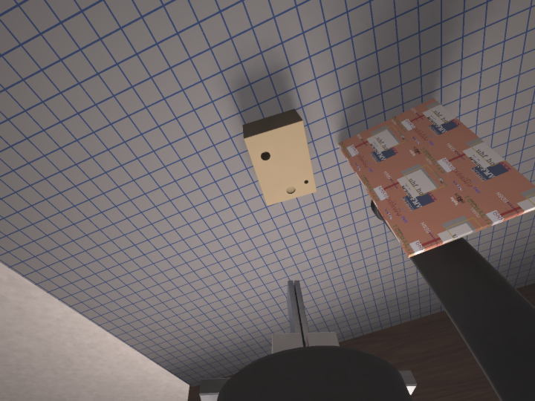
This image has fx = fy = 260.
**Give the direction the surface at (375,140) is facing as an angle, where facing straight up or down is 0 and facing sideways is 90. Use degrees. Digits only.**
70

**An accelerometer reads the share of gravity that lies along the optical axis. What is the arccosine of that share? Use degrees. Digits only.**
35

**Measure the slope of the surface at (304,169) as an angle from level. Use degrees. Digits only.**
0

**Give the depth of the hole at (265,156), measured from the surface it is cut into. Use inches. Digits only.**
1.1

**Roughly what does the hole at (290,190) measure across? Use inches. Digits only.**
0.6

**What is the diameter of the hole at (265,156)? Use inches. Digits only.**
0.6

